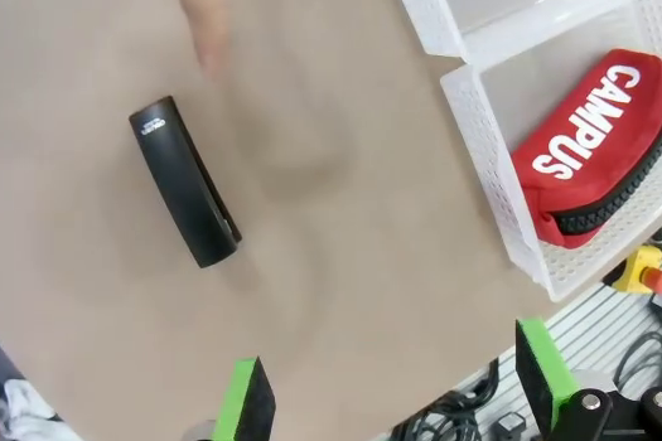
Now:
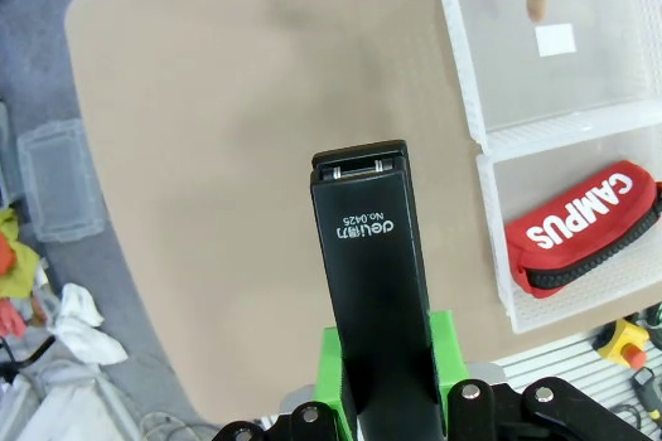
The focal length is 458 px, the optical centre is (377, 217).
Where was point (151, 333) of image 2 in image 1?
hidden
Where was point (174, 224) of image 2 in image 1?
[51, 295]
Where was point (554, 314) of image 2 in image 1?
[591, 262]
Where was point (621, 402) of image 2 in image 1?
[643, 332]
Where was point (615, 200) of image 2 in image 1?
[627, 98]
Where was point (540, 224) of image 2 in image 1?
[546, 151]
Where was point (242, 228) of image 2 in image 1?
[141, 273]
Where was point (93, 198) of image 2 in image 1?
hidden
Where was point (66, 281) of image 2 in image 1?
[5, 379]
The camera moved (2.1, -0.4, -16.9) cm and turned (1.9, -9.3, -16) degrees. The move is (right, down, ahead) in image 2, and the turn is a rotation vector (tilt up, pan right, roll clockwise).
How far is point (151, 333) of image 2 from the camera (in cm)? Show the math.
Same point in image 1: hidden, so can't triangulate
Depth by eye ≈ 150.1 cm
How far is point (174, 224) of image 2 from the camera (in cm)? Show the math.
Same point in image 1: (51, 295)
Lens distortion: too large to triangulate
Depth by eye ≈ 50.1 cm
